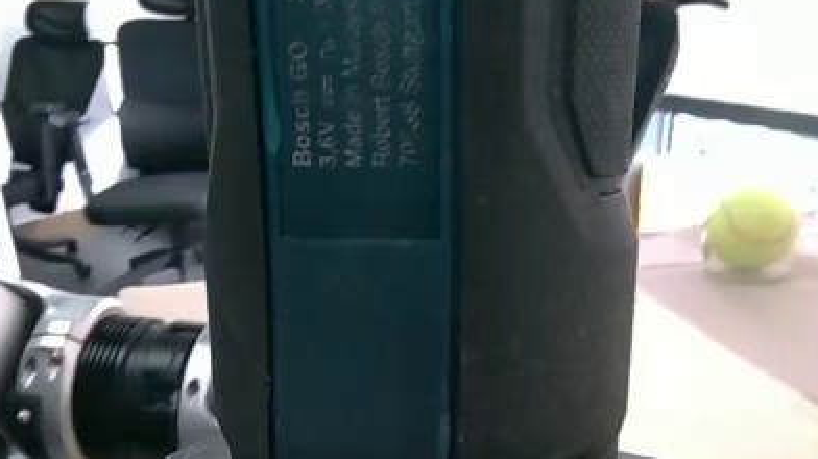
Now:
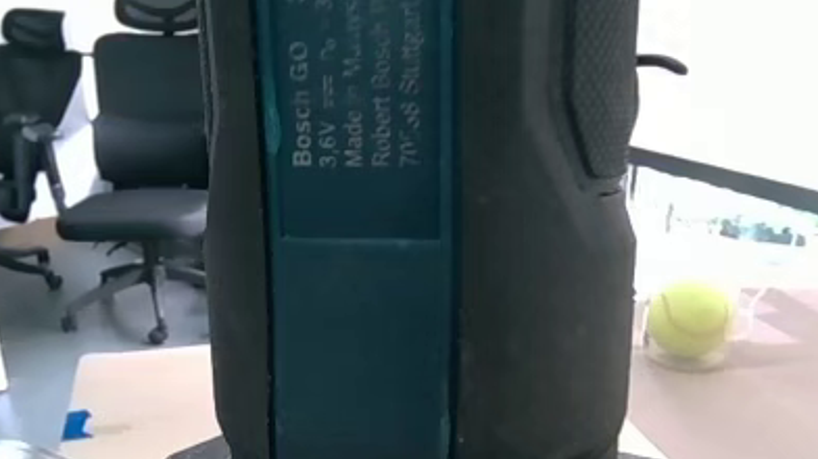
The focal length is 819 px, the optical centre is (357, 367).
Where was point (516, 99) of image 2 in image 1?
on the gripper
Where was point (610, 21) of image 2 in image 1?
on the gripper
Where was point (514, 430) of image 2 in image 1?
on the gripper
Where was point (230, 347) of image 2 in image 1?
on the gripper
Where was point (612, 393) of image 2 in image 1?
on the gripper
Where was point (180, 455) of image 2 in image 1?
on the gripper
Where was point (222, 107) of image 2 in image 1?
on the gripper
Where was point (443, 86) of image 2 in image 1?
on the gripper
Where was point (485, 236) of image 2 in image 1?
on the gripper
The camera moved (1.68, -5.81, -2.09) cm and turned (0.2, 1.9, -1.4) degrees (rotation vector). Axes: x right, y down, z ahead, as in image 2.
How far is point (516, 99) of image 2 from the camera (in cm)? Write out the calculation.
Match in image 1: it moves with the camera, so can't triangulate
Estimated depth ≈ 6.0 cm
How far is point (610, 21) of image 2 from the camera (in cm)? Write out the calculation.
Match in image 1: it moves with the camera, so can't triangulate
Estimated depth ≈ 6.2 cm
